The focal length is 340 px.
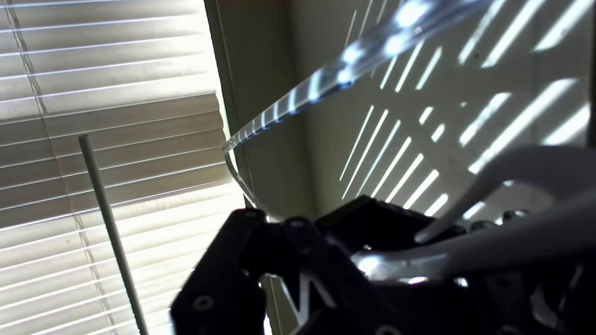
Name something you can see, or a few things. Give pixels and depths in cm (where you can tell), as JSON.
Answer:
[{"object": "thin wand", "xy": [112, 233], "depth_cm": 35.5}, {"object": "cabinet", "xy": [419, 117]}]

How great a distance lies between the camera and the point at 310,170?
18.15 inches

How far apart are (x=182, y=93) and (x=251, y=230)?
33.6 centimetres

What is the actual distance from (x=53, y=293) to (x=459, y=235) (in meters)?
0.450

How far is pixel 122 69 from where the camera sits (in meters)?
0.381

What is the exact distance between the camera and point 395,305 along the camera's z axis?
0.079 meters

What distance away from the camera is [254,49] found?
0.409 m

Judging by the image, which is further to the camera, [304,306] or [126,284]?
[126,284]

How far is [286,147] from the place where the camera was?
0.445 m

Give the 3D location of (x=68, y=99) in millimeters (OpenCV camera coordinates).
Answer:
(-248, -75, 366)

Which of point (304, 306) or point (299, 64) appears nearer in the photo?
point (304, 306)

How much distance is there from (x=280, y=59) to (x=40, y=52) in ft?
0.831

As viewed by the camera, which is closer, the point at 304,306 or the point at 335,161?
the point at 304,306

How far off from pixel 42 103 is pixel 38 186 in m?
0.088

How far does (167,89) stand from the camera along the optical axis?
400 millimetres

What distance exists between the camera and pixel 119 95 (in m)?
0.382

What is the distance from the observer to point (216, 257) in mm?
101

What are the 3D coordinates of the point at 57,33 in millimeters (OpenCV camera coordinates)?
(-253, -142, 356)
